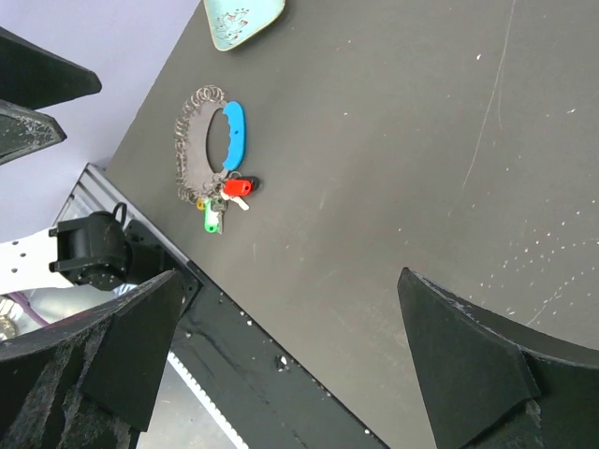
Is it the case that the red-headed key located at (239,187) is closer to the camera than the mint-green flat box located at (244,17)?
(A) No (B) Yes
B
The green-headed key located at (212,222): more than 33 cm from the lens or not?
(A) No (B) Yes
B
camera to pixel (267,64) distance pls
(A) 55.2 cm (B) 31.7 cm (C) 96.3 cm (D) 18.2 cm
A
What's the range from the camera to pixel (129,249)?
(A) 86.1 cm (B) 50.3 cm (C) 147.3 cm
B
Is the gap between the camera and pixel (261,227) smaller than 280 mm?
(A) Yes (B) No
B
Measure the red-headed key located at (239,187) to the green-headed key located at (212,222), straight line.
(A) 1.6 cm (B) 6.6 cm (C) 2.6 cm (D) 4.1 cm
B
